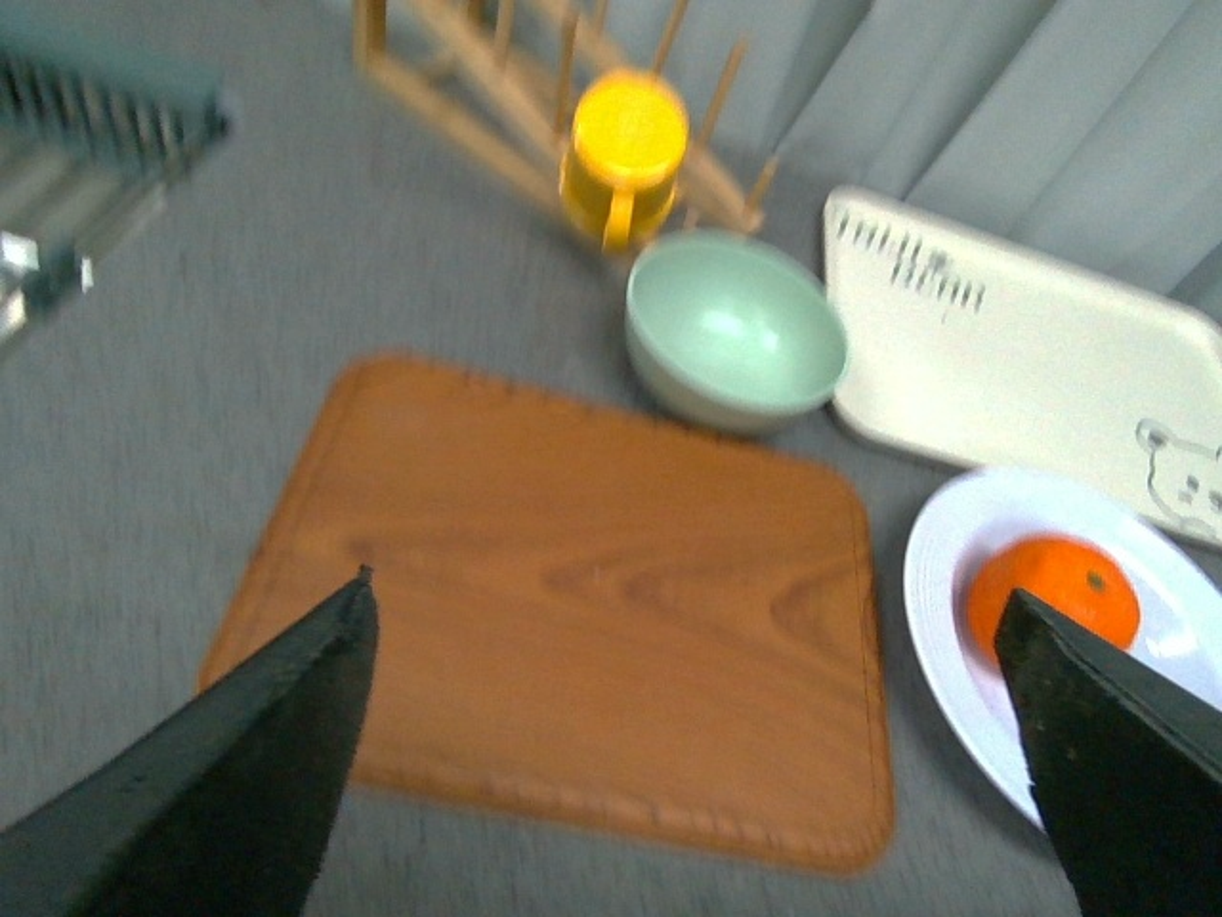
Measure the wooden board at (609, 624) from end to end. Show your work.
Real size ≈ 29.9 cm
Endpoints: (263, 539), (881, 691)
Apparent size = √((881 − 263)² + (691 − 539)²) = 636 px
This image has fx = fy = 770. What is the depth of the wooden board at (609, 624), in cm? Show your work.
Distance = focal length × real size / apparent size = 770 × 29.9 / 636 = 36.2 cm
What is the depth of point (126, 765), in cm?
6.7
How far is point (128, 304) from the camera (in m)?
0.401
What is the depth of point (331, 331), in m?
0.424
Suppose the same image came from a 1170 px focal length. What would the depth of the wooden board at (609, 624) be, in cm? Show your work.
Distance = focal length × real size / apparent size = 1170 × 29.9 / 636 = 55.0 cm
